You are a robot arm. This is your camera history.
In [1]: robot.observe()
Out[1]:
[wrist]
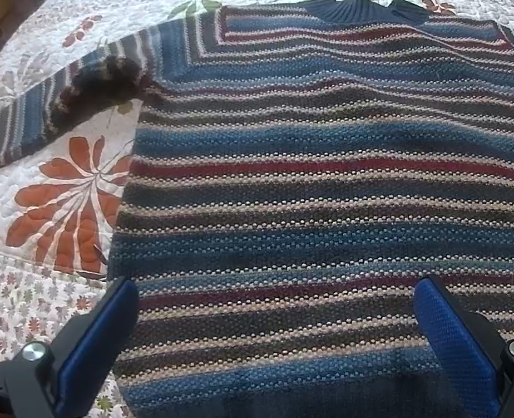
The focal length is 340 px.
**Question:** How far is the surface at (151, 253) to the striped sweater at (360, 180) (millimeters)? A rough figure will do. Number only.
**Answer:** 185

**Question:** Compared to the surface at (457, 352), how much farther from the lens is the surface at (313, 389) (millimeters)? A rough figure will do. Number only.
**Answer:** 133

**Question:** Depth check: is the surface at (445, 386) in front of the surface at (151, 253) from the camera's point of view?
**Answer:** Yes.

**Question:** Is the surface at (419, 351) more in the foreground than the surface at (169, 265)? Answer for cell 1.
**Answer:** Yes.

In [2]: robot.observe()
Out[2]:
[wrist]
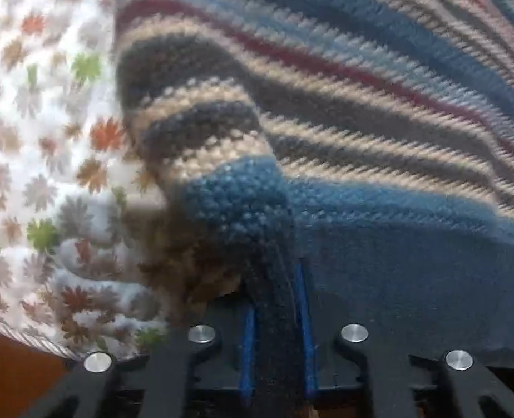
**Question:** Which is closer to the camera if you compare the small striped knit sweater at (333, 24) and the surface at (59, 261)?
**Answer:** surface at (59, 261)

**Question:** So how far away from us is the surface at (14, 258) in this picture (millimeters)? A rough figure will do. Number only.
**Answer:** 117

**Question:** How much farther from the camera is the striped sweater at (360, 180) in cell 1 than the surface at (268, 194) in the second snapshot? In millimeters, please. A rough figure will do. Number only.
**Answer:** 190

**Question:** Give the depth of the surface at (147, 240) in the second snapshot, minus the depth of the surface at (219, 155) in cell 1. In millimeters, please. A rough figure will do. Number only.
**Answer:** -172

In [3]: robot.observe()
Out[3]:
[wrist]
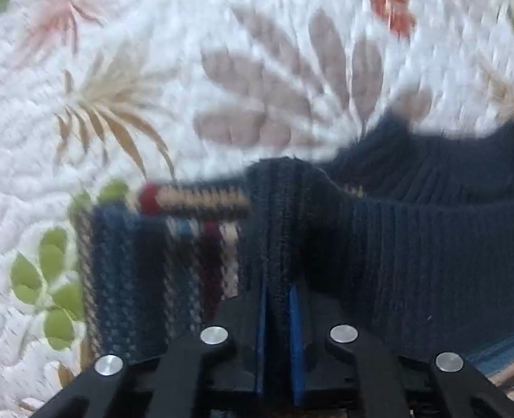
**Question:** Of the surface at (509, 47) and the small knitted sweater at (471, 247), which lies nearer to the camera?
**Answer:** small knitted sweater at (471, 247)

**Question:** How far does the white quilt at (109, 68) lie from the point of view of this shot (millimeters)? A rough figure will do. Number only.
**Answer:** 198

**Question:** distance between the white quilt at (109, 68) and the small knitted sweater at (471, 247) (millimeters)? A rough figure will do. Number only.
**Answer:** 243

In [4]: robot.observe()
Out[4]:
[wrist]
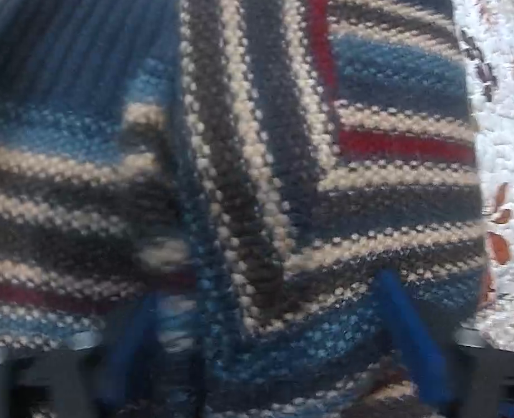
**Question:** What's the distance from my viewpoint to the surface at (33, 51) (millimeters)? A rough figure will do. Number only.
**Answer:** 111

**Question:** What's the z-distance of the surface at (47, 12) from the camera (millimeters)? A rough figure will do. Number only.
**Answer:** 113

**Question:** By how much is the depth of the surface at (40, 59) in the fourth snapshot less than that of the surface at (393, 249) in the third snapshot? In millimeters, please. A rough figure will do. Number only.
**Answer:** 34

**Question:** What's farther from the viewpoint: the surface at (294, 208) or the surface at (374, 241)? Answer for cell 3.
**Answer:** surface at (374, 241)

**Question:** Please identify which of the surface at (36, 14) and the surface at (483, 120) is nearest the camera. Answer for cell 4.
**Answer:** surface at (36, 14)

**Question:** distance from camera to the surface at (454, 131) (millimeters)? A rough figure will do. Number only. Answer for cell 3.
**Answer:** 218

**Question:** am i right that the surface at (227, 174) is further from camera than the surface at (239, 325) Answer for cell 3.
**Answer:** Yes.

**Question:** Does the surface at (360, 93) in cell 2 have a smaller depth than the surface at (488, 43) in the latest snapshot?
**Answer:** Yes.

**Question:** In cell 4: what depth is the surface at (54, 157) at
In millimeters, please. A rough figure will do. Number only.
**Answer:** 112

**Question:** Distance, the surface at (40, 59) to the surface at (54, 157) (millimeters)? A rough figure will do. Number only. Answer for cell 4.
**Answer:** 45

